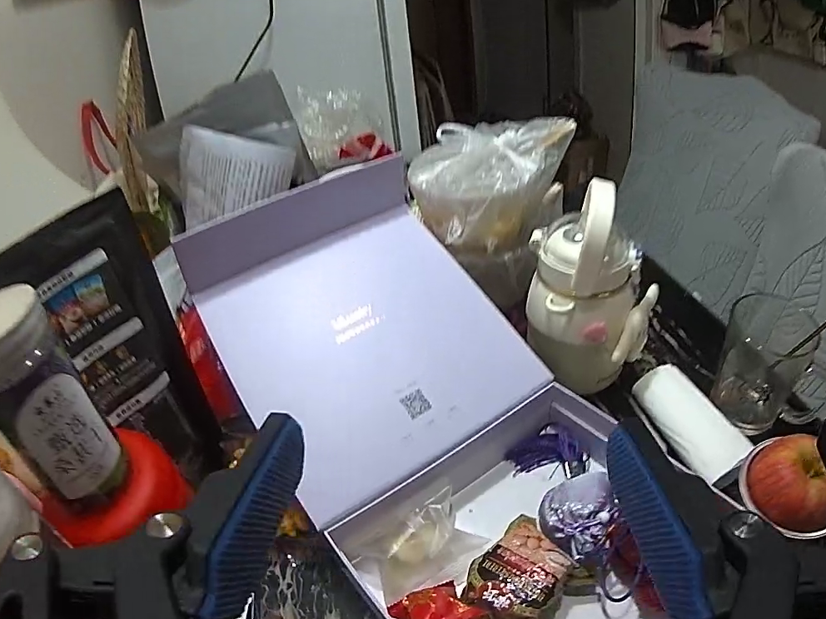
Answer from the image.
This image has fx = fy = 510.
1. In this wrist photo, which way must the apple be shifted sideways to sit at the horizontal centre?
left
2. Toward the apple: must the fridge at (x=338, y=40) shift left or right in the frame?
right
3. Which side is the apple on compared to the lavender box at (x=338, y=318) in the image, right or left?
right
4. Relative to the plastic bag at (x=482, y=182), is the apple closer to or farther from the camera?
closer
